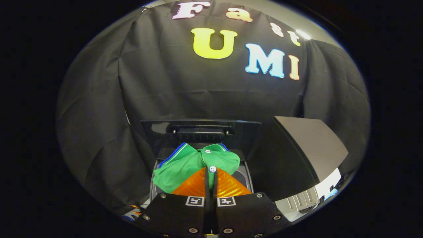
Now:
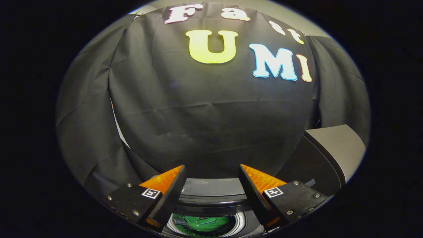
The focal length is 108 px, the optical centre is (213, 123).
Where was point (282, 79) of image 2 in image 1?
[270, 75]
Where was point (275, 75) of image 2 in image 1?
[264, 72]
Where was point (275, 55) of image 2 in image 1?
[267, 55]
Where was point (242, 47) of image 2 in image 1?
[239, 45]
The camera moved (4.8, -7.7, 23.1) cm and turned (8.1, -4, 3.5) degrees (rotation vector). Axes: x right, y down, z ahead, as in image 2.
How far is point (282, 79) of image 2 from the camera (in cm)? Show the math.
In image 1: (270, 75)
Lens distortion: too large to triangulate
Depth ≈ 52.4 cm
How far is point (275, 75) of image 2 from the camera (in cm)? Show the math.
In image 1: (264, 72)
Lens distortion: too large to triangulate
Depth ≈ 51.5 cm
